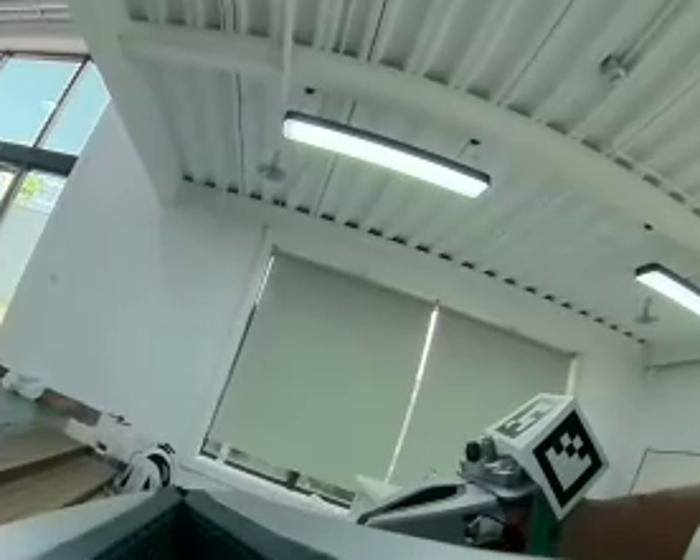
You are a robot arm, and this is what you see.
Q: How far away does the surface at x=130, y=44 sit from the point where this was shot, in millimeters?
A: ~1768 millimeters.
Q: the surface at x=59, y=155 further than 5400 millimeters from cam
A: No.
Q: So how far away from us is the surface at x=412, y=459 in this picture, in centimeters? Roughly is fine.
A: ~364 centimeters.
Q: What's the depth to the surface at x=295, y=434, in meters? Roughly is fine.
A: ~3.41 meters.
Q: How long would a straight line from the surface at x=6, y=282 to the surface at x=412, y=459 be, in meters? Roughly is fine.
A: ~4.74 meters.
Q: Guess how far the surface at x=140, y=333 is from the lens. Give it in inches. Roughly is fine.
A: ~122 inches.
